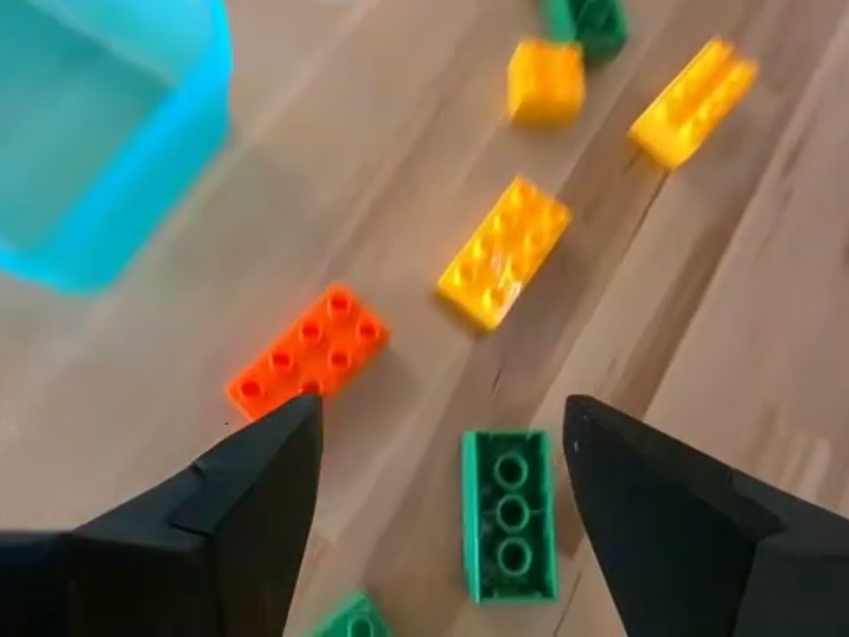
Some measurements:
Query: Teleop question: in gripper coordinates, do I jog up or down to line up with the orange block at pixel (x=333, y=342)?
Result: Down.
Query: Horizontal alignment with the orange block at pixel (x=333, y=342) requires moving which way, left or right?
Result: Left.
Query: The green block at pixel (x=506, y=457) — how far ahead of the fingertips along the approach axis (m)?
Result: About 0.099 meters.
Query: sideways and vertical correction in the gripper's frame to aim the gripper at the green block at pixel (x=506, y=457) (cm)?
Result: Right: 3.1 centimeters, then down: 7.2 centimeters.
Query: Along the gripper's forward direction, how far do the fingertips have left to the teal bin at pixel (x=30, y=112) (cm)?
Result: About 17.9 centimeters.
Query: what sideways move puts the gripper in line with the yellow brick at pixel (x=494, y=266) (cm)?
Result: Right: 3.0 centimeters.
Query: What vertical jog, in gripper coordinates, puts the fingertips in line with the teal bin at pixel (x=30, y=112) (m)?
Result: Up: 0.058 meters.
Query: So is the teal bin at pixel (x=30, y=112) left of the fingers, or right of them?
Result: Left.
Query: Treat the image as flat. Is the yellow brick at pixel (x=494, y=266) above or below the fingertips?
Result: Above.
